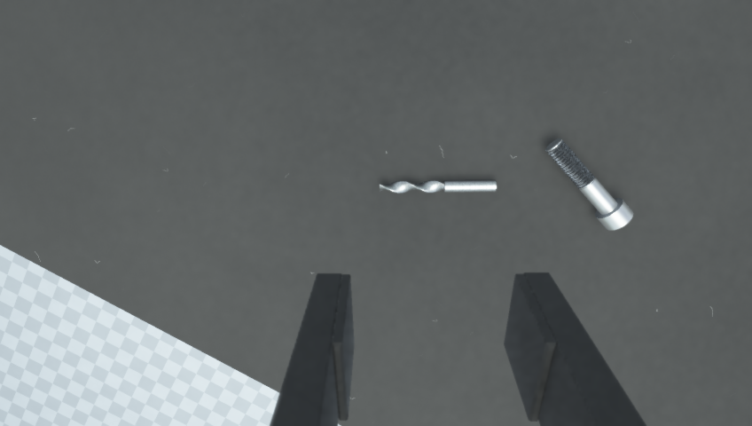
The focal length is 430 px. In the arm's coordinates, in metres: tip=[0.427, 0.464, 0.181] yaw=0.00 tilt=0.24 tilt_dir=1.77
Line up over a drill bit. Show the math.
Drill bit: at (444, 186)
Going straight down, the gripper lands at: (417, 189)
Offset right in the picture ~ 0.015 m
Offset up in the picture ~ 0.002 m
Picture right, in the arm's axes = (cos(yaw), sin(yaw)) = (cos(0.00), sin(0.00)) = (1.000, 0.000)
Picture up, in the arm's axes = (-sin(yaw), cos(yaw)) = (0.000, 1.000)
Move = offset right * picture right + offset up * picture up = 0.015 * (1.000, 0.000) + 0.002 * (0.000, 1.000) = (0.015, 0.002) m
New position = tip + move = (0.427, 0.464) + (0.015, 0.002) = (0.442, 0.466) m
Length of the move = sqrt(0.015**2 + 0.002**2) = 0.015 m
Lined up to begin with (within 0.02 m)? 0.015 < 0.02, so yes
